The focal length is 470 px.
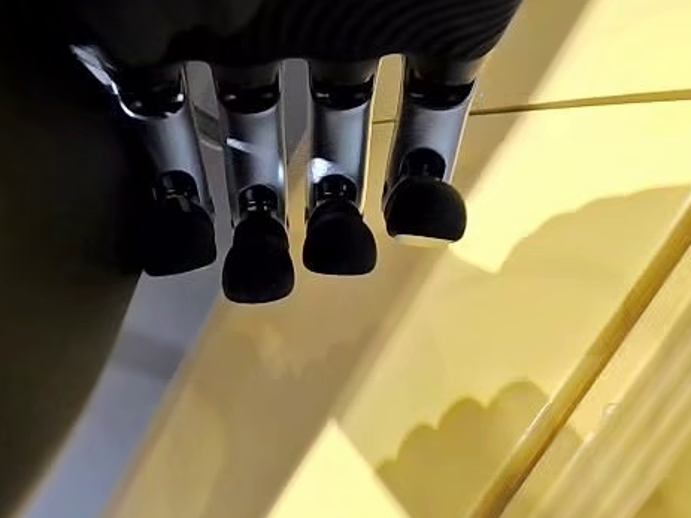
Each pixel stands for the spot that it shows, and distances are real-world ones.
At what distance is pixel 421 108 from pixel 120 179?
6.6cm

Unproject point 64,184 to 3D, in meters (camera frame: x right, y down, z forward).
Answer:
(-0.039, -0.010, 0.064)

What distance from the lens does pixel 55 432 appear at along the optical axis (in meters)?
0.070

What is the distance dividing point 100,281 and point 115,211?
12 millimetres

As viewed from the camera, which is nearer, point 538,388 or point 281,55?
point 281,55

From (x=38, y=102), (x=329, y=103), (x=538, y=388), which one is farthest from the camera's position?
(x=538, y=388)

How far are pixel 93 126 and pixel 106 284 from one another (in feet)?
0.082

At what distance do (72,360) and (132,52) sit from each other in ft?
0.151

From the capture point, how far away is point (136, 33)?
60 millimetres

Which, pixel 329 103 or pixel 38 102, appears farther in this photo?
pixel 329 103

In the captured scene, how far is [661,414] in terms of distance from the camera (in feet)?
0.558

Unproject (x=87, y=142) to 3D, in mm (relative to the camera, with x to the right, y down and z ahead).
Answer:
(-38, -17, 69)

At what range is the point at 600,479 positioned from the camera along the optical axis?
0.171 metres

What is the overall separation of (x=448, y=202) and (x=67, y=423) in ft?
0.299

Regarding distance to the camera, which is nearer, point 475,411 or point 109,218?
point 109,218

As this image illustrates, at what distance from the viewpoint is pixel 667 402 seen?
0.556ft

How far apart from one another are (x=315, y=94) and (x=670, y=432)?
169 millimetres

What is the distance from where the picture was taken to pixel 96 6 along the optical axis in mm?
57

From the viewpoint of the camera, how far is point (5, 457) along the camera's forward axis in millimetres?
58

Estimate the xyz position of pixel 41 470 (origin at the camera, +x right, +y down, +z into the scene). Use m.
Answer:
(-0.047, 0.033, 0.069)

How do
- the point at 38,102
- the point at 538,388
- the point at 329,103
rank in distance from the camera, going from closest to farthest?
the point at 38,102 → the point at 329,103 → the point at 538,388

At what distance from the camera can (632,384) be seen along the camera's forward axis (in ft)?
0.547

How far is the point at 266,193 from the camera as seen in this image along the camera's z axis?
129 millimetres
